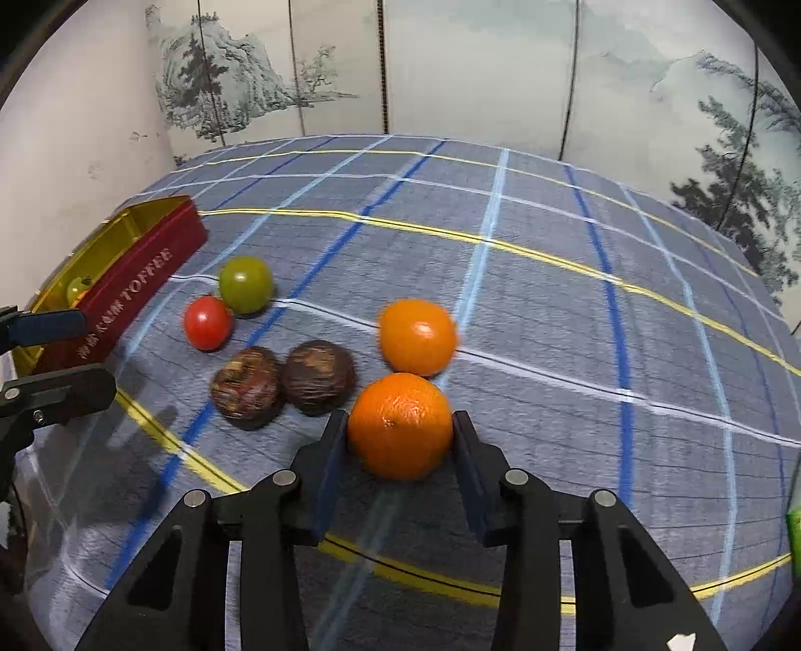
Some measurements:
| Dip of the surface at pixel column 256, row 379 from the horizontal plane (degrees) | 20 deg |
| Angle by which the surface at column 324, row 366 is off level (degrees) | 8 deg |
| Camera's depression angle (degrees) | 48 deg |
